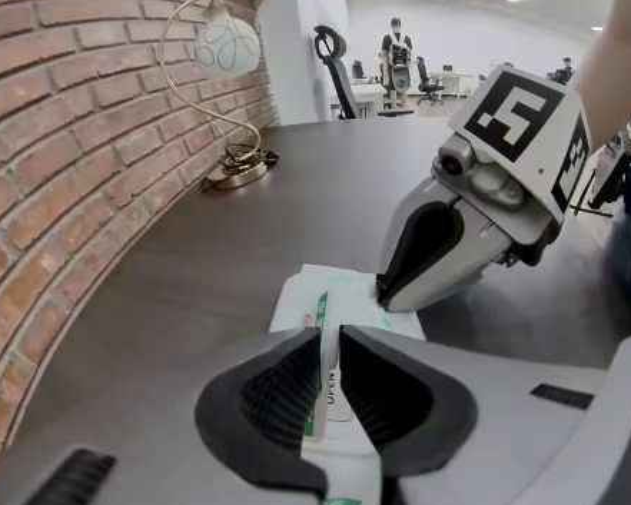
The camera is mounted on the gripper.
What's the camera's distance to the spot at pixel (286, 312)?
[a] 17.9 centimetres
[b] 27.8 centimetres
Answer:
a
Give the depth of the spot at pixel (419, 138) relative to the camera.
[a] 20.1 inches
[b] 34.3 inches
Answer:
a
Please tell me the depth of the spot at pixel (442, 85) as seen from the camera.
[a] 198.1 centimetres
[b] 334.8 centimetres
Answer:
b
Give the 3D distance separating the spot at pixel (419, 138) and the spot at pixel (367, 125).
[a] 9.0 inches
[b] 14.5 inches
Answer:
a
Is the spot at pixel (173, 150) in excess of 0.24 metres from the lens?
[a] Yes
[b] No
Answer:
a
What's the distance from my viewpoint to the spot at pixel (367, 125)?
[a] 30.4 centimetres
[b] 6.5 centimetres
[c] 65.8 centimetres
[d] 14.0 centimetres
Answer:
c
